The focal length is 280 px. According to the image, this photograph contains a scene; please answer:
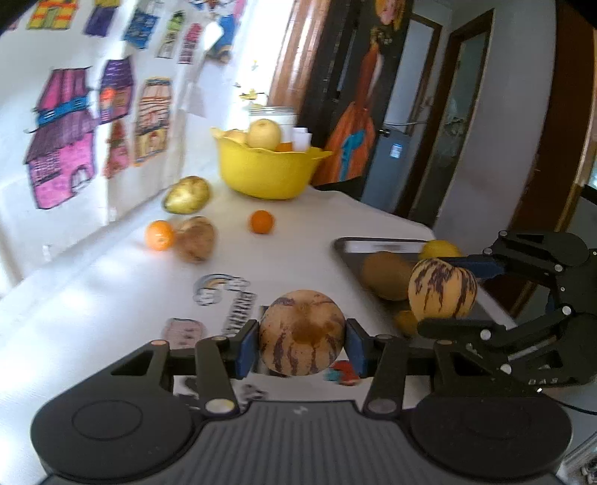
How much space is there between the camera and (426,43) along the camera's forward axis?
5.597ft

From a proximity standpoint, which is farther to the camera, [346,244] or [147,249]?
[346,244]

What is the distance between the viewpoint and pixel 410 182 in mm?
2289

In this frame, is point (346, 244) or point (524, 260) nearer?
point (524, 260)

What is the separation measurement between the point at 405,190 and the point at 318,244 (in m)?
2.244

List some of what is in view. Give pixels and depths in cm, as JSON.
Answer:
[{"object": "yellow bowl", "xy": [268, 172], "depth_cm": 41.7}, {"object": "yellow-green mango", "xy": [186, 195], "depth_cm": 33.8}, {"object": "dark tray", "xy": [346, 246], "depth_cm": 37.9}, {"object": "brown kiwi-like fruit", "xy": [386, 274], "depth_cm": 28.2}, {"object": "tan purple-striped melon", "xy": [301, 332], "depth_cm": 13.5}, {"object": "white printed tablecloth", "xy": [111, 298], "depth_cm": 19.5}]

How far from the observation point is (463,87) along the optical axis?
1.691 meters

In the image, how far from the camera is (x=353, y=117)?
971mm

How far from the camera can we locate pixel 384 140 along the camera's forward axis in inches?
67.91

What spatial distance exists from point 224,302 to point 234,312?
1.4 centimetres

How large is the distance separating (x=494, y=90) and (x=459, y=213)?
77.1 cm

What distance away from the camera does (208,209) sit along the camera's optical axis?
39.0 centimetres

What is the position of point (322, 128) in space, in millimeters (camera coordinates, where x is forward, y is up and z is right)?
(809, 415, 66)

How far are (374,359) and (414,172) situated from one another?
2486mm

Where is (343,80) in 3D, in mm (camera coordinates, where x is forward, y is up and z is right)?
(770, 591, 140)

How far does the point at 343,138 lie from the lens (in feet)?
3.216

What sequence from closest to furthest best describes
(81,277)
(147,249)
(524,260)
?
(524,260), (81,277), (147,249)

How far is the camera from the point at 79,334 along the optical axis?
15.2cm
